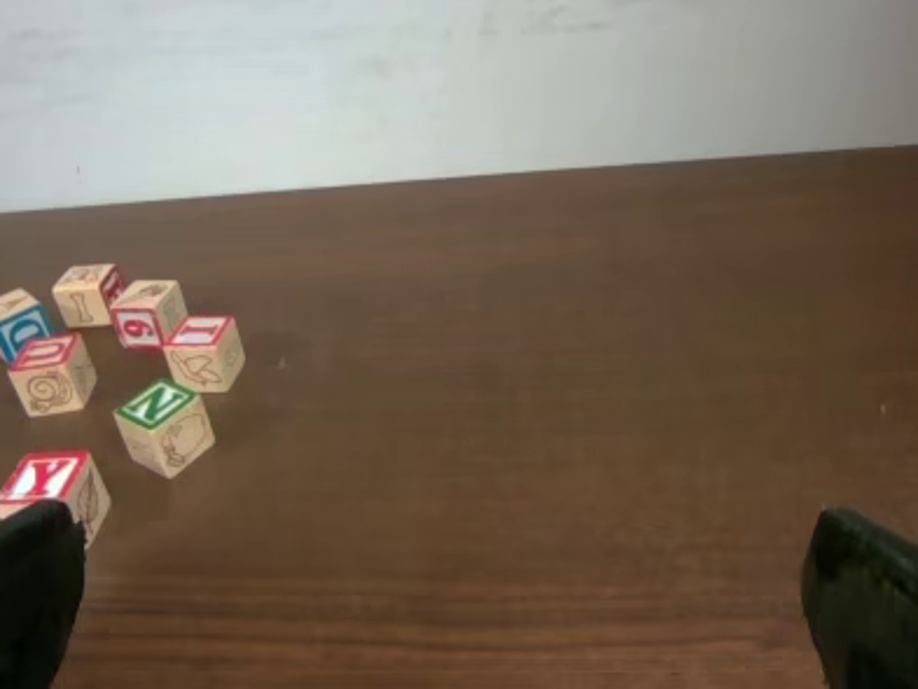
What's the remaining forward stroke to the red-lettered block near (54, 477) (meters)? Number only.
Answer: 0.178
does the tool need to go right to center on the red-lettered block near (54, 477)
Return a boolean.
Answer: false
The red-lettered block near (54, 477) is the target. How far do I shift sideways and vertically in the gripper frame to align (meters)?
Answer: left 0.163, then down 0.141
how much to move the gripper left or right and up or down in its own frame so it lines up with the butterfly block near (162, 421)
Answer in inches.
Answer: left 5.0, then down 5.4
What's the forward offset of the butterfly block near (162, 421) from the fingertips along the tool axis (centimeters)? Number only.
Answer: 21.1
